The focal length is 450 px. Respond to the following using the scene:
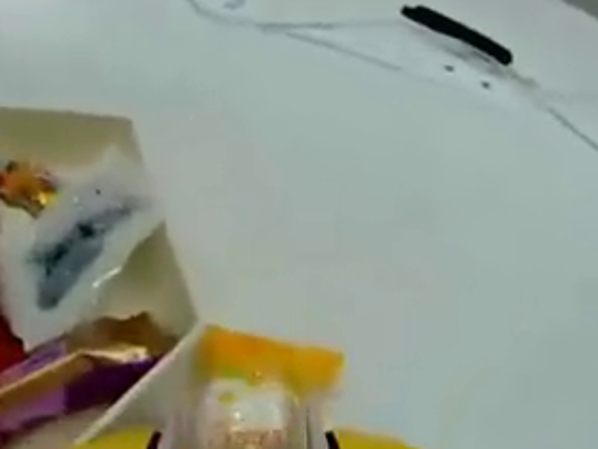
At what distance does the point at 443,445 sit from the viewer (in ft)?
0.48

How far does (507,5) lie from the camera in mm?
550

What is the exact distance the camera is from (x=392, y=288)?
0.633 feet

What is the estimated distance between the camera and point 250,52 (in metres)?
0.32

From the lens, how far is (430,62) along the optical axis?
1.150 feet

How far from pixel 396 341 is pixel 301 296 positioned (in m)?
0.04

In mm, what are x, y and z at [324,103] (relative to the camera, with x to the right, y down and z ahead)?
(17, -77, 281)

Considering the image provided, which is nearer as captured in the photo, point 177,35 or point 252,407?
point 252,407

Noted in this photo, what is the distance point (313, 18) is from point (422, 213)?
24.0cm

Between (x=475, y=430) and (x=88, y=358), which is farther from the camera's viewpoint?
(x=475, y=430)

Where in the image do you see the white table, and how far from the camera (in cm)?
[513,252], 21.9 cm

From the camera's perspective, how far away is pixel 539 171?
0.27m

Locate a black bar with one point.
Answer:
[460,32]

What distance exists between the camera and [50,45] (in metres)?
0.30

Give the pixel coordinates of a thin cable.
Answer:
(267, 24)

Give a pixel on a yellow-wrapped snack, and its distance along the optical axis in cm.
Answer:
(250, 433), 11.7 cm

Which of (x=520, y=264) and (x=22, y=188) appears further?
(x=520, y=264)

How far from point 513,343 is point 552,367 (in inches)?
0.92

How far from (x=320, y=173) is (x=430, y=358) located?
0.11m

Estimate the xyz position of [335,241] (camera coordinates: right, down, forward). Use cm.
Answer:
(1.7, 0.8, 20.6)

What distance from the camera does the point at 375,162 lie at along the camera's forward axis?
9.78 inches
